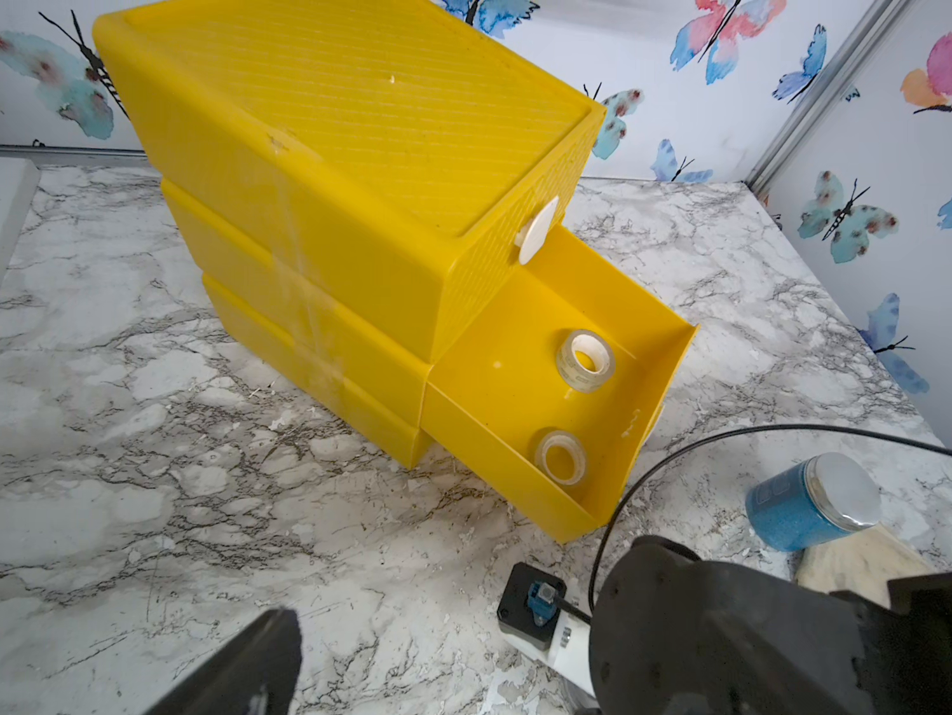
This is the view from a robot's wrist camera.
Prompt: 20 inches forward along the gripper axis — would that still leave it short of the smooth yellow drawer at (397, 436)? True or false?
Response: false

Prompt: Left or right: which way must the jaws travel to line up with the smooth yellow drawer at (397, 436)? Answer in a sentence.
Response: Aligning the TCP with the smooth yellow drawer at (397, 436) requires a shift to the left.

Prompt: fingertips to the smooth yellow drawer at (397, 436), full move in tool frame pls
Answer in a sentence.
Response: It's 2.9 inches to the left, 3.3 inches down and 8.1 inches forward.

